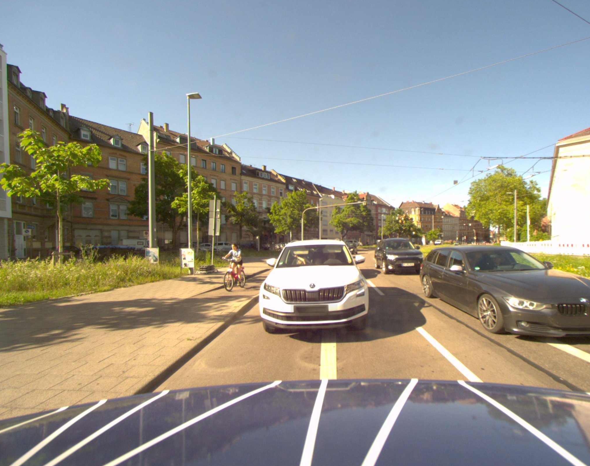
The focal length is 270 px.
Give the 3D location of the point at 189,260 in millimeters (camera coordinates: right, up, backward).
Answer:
(-4725, -1322, -12968)

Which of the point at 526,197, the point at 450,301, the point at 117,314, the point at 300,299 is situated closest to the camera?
the point at 300,299

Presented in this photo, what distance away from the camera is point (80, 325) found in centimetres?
566

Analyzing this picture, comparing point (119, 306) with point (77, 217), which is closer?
point (119, 306)

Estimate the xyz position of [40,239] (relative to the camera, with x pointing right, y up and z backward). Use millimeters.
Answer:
(-26803, -799, -31996)

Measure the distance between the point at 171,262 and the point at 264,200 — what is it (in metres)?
45.6

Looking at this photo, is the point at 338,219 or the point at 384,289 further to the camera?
the point at 338,219

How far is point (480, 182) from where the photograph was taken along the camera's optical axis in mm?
56096

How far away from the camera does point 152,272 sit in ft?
37.2

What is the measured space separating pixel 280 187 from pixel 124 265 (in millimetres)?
57001

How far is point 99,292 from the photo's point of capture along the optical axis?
8759 millimetres

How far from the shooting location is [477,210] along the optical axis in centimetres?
5068

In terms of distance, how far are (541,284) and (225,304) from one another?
6983 mm

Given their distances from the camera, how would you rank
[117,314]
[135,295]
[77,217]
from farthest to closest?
[77,217]
[135,295]
[117,314]

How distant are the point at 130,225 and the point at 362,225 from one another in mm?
42728

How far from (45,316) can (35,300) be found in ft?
6.23

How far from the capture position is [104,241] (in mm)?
41932

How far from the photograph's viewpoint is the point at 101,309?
274 inches

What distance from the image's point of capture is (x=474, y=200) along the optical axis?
54.2 meters

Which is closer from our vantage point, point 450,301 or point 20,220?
point 450,301

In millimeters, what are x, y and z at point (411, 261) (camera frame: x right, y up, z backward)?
(5082, -1219, -10778)

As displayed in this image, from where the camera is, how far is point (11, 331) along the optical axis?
5409 millimetres

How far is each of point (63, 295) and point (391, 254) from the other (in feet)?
37.1
